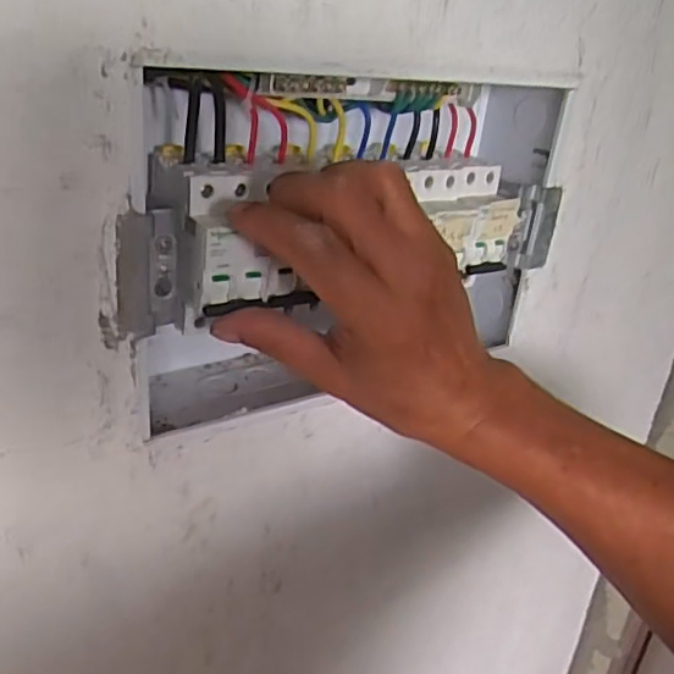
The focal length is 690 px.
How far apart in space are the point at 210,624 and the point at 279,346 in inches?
8.64

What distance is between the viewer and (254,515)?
427 millimetres

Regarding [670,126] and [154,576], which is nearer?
[154,576]

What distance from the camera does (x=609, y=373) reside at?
23.64 inches

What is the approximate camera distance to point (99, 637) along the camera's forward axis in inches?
15.18

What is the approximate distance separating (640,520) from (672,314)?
38.8 cm

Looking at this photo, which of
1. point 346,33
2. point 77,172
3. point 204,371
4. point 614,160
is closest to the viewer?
point 77,172

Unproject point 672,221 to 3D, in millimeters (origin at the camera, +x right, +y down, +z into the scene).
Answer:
(277, -95, 570)

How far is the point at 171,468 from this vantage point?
367 mm

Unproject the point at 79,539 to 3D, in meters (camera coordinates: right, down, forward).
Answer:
(-0.130, 0.103, 0.349)

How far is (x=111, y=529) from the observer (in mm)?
359

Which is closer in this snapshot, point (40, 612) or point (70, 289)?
point (70, 289)

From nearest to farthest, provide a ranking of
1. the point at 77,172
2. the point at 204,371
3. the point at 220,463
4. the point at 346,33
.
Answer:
the point at 77,172
the point at 346,33
the point at 220,463
the point at 204,371

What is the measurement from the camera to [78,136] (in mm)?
273

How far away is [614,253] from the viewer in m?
0.534

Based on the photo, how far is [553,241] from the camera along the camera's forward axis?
1.587ft

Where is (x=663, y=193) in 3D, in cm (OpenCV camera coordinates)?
(25.5, -11.2, 53.8)

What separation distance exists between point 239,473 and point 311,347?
11.2 cm

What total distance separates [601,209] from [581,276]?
2.03 inches

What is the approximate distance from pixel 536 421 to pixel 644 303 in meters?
0.320

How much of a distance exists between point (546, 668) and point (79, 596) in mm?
660

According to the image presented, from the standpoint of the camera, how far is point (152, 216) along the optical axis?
0.304m

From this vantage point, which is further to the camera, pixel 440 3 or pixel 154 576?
pixel 154 576
